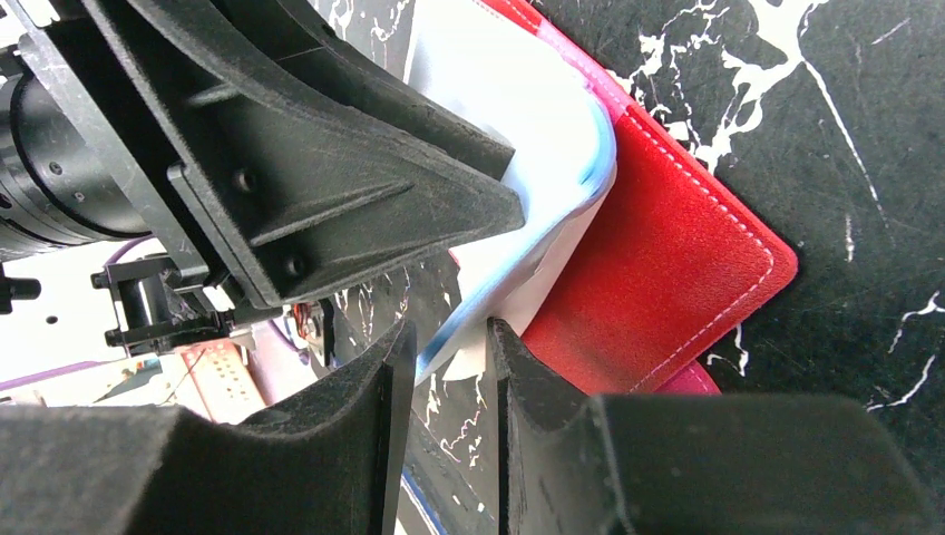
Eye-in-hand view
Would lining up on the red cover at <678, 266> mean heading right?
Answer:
yep
